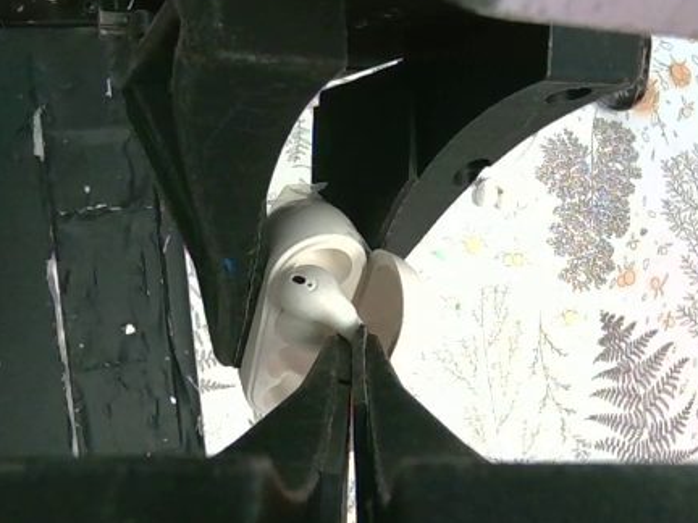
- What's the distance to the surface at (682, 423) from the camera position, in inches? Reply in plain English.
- About 19.4 inches from the camera.
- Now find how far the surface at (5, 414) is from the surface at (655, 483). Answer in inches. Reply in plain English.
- My estimate is 16.5 inches.
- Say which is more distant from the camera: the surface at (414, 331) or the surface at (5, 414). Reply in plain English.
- My answer is the surface at (5, 414).
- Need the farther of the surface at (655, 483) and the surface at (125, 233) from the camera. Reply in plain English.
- I think the surface at (125, 233).
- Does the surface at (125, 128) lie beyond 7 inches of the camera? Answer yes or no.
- yes
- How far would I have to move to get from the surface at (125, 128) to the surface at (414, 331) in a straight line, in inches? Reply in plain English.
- 12.2 inches
